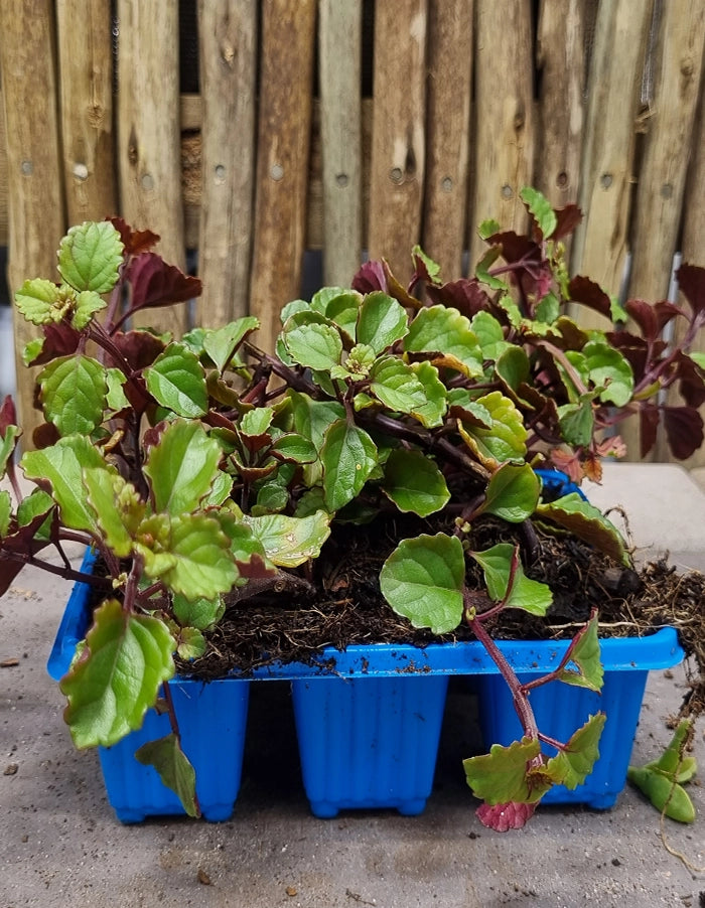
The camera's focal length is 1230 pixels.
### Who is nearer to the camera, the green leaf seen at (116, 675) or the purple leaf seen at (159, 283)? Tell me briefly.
The green leaf sits closer.

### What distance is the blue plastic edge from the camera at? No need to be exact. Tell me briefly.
Maybe 15 inches.

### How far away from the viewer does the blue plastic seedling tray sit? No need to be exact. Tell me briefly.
Close to 15 inches.

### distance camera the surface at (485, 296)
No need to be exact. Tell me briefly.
Somewhere near 17 inches.

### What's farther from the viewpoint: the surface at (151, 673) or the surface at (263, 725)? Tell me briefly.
The surface at (263, 725) is more distant.

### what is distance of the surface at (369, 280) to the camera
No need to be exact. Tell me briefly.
It's about 17 inches away.

